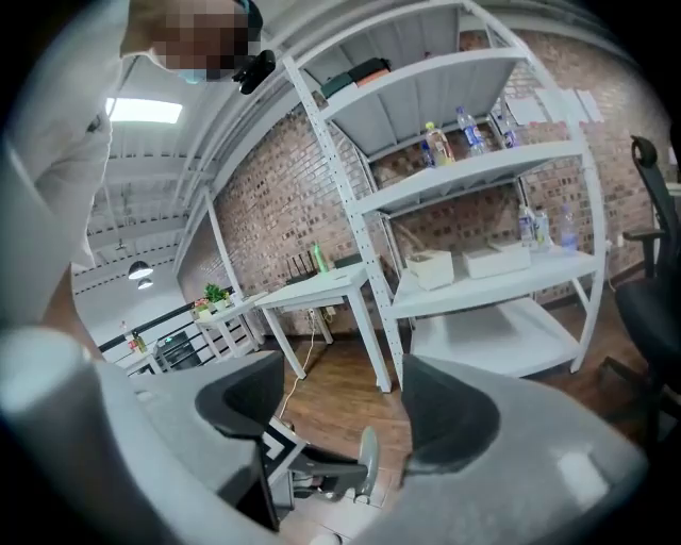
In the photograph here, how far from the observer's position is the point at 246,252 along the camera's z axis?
6.010 ft

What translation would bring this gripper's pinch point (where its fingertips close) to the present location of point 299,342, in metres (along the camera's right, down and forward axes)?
(-0.484, 0.749, 1.637)

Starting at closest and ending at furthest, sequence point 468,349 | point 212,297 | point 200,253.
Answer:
point 468,349, point 212,297, point 200,253

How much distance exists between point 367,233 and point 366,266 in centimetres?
11.7

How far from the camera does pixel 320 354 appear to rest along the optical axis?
1.403 meters

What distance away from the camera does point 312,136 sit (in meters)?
1.083

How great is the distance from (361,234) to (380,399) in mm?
898

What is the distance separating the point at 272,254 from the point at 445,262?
5.165ft

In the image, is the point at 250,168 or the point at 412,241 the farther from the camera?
the point at 250,168

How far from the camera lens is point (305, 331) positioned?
1.719 m

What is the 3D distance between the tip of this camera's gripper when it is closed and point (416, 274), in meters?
0.584

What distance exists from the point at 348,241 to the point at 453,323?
3.101 ft

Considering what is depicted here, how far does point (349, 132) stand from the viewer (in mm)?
616

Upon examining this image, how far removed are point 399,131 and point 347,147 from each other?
438 millimetres

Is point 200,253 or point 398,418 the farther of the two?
point 200,253

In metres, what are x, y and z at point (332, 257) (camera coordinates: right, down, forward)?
(-0.080, -0.131, 1.331)

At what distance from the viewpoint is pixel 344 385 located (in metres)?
0.960

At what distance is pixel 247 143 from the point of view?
4.442 ft

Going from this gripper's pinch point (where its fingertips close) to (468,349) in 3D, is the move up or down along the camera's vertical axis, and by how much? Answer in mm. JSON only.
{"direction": "down", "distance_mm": 343}

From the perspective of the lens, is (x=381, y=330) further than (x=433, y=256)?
Yes

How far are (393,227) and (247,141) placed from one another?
1.849 metres

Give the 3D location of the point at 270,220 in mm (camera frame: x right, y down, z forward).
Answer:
(-723, -528, 1514)

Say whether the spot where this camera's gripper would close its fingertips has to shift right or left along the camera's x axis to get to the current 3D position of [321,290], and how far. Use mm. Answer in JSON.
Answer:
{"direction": "left", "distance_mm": 89}

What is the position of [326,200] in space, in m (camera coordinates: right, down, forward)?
(-0.126, -0.572, 1.209)

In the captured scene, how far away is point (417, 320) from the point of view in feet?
3.594

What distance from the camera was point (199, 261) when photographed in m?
2.629

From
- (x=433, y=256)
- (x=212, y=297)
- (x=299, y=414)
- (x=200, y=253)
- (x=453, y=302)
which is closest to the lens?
(x=453, y=302)
